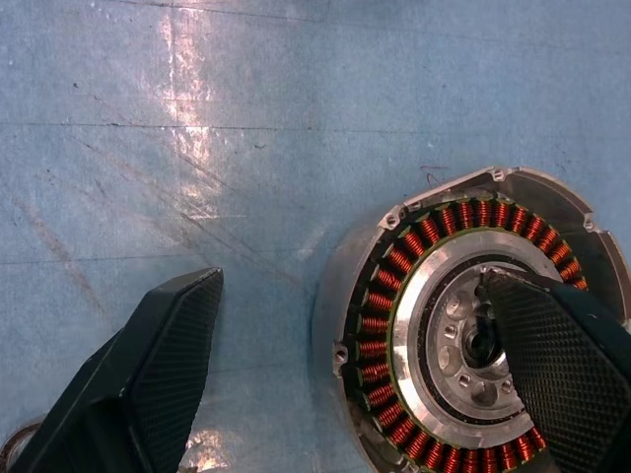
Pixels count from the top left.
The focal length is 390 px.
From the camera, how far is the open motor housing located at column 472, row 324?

10.9 cm

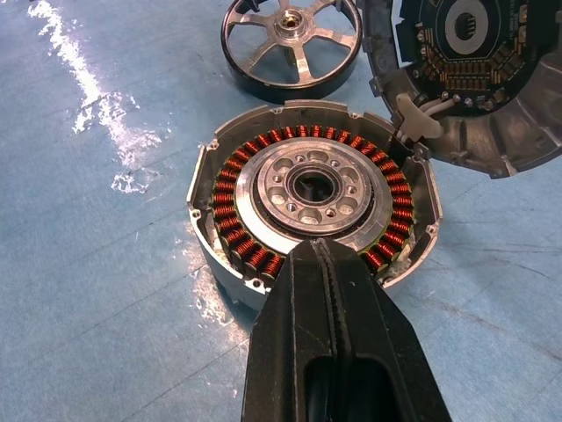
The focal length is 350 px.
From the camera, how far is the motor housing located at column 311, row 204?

12.9 cm

